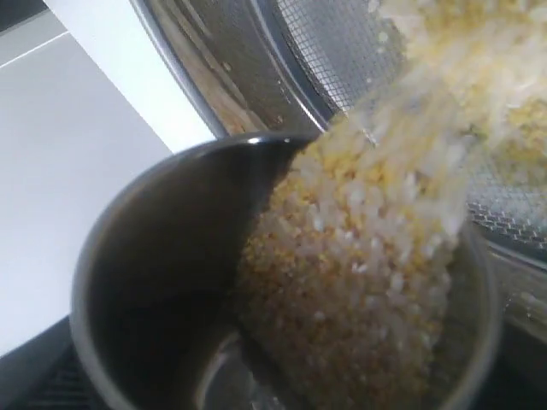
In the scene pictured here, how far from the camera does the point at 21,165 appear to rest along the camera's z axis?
1.963 ft

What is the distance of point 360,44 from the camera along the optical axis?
0.480 feet

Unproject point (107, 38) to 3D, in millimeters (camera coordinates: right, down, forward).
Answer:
(-147, -131, 378)

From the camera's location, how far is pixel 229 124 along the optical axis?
0.16m

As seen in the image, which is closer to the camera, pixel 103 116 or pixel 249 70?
pixel 249 70

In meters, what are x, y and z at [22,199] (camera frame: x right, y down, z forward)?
(-0.350, 0.019, 0.596)

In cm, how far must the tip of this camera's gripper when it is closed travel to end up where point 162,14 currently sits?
9.9

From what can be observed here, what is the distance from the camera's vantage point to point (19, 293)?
60.4 cm

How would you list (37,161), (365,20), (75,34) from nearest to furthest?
(365,20), (75,34), (37,161)

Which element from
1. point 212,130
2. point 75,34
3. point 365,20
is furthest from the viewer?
point 75,34

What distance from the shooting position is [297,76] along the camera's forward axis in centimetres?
17.1

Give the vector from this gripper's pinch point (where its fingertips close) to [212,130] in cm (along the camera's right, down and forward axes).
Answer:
(-2.5, -5.3, 4.2)

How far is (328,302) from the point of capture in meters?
0.09

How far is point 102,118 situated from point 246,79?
0.51m

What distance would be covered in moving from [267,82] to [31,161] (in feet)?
1.79

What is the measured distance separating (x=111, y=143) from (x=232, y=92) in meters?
0.50

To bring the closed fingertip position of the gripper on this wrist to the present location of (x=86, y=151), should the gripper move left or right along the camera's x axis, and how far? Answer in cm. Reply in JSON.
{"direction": "left", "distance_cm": 26.7}

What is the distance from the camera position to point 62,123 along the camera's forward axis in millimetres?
608

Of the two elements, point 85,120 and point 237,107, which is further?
point 85,120

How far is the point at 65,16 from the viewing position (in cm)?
44.9

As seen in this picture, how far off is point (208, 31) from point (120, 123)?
1.657 ft

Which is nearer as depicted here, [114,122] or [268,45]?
[268,45]

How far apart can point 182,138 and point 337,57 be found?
270 mm

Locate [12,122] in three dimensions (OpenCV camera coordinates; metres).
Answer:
(-0.370, -0.091, 0.606)

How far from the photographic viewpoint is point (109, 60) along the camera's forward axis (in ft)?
1.39

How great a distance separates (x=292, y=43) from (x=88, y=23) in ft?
1.00
